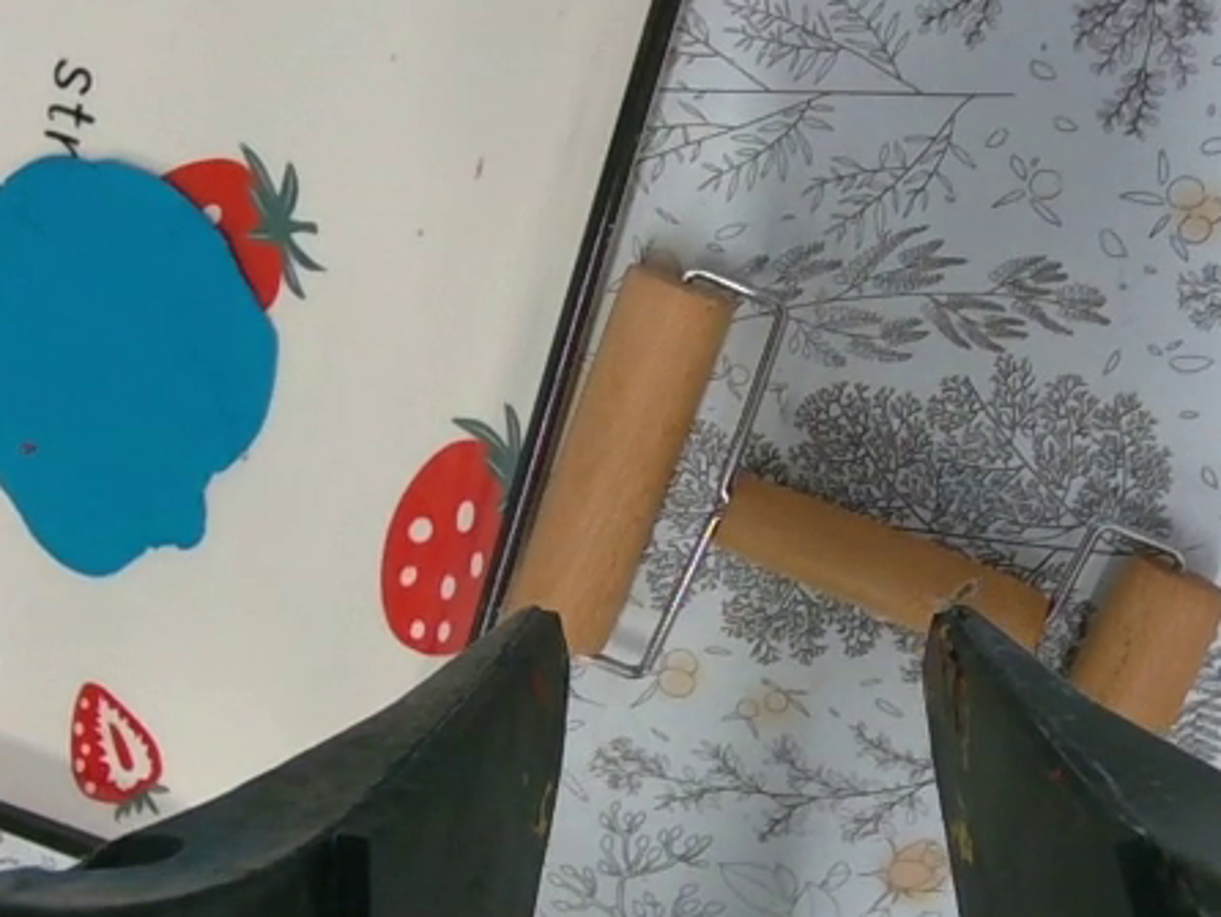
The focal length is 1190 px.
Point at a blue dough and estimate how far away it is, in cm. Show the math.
Location: (121, 346)
Endpoints: (95, 573), (138, 167)
Size in the image = sqrt((138 - 95)^2 + (573 - 167)^2) = 408 px
Physical size: about 12.4 cm
Distance from the camera = focal length * physical size / size in the image = 1190 * 12.4 / 408 = 36.2 cm
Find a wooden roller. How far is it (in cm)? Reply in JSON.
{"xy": [871, 565], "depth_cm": 31.9}
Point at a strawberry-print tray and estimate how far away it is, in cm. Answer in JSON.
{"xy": [171, 86], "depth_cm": 33.2}
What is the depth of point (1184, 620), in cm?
31.1
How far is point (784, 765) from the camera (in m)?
0.357
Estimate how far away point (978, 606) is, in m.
0.319
